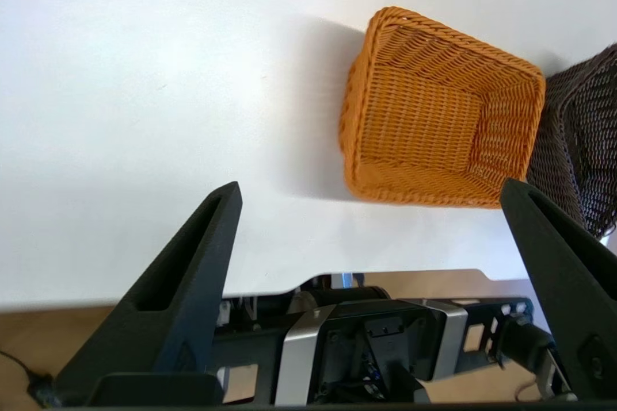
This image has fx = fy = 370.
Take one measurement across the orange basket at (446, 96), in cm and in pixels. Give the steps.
True size ≈ 19.6 cm
Opposite edges: (418, 203), (459, 32)
Apparent size = sqrt((459 - 418)^2 + (203 - 32)^2) = 176 px
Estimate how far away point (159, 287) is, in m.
0.084
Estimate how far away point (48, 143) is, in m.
0.327
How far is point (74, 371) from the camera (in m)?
0.062
